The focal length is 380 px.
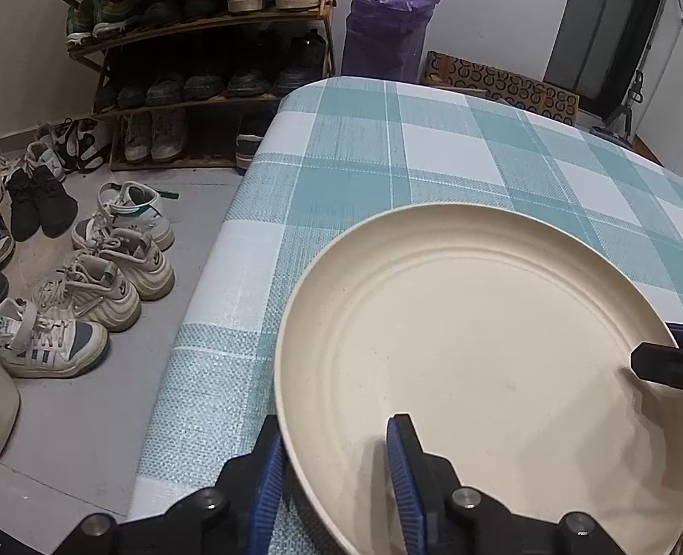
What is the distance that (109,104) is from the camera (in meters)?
0.836

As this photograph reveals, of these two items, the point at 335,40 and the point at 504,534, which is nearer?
the point at 504,534

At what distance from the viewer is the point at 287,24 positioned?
87.1 cm

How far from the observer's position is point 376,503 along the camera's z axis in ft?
0.364

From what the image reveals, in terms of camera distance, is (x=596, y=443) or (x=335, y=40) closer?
(x=596, y=443)

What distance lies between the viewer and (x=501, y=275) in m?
0.190

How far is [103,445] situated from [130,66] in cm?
96.1

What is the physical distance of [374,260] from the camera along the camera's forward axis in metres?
0.179

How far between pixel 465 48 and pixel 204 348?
1.113 m

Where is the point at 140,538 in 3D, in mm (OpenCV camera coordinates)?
(-44, 54, 59)

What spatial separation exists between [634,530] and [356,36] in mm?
845

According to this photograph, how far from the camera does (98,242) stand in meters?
0.663

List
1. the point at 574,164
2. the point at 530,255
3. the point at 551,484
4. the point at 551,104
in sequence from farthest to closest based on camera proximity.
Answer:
1. the point at 551,104
2. the point at 574,164
3. the point at 530,255
4. the point at 551,484

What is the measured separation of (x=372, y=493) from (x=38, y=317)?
2.296ft

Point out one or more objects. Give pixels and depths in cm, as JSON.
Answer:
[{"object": "checked tablecloth", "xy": [404, 149], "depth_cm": 28.5}, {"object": "cream plate", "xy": [479, 361], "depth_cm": 15.7}, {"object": "shoe rack", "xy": [192, 18], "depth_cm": 67.7}]

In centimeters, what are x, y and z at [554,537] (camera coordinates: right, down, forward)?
(4.7, 5.5, 5.9)

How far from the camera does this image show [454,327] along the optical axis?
16.8 centimetres

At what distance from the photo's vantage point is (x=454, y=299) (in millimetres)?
178
